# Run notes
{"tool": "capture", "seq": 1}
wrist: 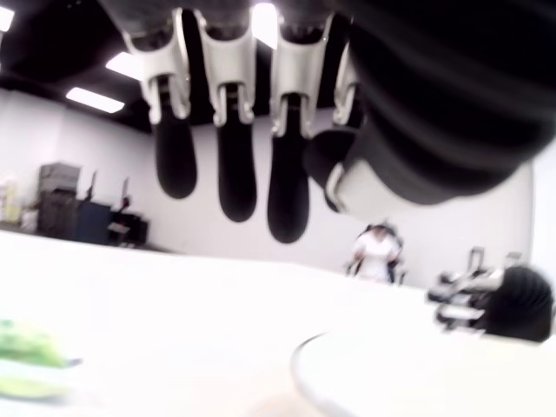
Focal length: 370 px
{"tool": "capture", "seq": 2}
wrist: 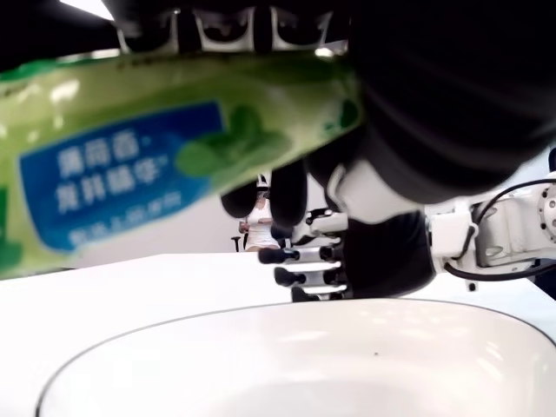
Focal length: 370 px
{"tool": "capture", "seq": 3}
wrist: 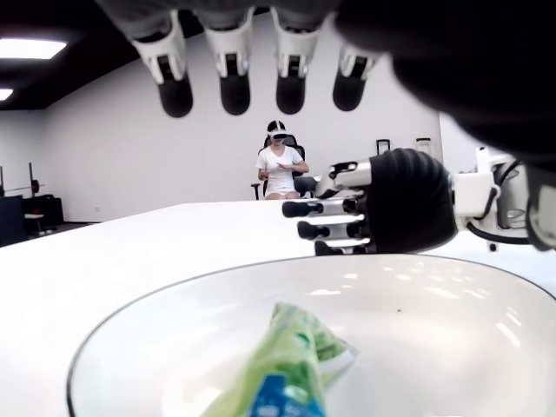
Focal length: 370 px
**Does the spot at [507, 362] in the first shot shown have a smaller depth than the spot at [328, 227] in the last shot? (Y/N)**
Y

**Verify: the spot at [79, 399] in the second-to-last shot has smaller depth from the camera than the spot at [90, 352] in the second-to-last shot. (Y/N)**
Y

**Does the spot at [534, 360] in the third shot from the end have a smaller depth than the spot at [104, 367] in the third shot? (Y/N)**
N

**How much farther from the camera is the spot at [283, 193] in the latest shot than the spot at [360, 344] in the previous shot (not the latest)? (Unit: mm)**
2509 millimetres

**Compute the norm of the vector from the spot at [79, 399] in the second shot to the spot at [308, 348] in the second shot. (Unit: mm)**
~115 millimetres

